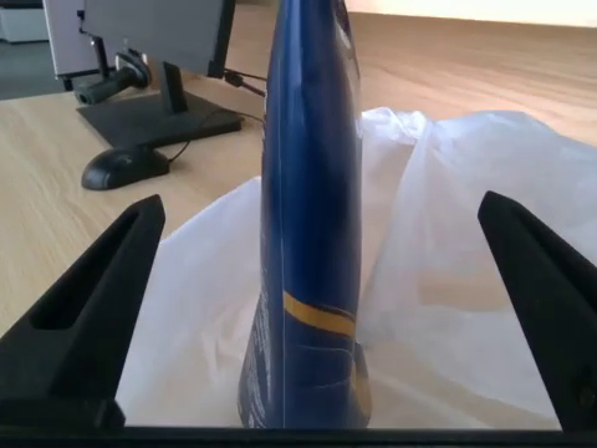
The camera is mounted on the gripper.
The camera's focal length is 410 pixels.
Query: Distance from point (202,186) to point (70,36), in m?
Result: 0.80 m.
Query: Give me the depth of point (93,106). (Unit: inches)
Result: 26 in.
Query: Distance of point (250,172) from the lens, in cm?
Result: 46 cm.
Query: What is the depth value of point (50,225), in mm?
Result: 335 mm.
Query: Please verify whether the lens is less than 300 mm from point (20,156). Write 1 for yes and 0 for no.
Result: 0
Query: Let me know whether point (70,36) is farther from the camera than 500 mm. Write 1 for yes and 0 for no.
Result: 1
